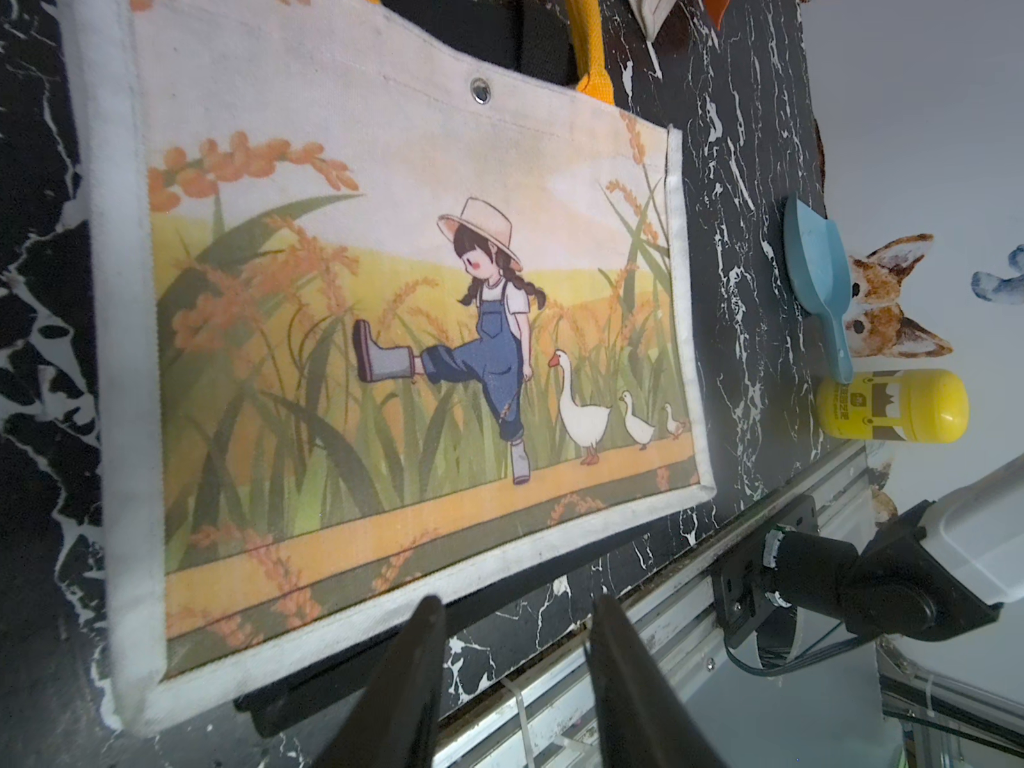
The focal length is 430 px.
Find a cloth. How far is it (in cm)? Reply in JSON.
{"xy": [485, 361], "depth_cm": 22.0}
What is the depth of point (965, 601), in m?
0.287
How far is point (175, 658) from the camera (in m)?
0.137
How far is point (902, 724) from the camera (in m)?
0.610
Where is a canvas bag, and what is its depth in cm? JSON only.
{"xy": [288, 134], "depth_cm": 16.7}
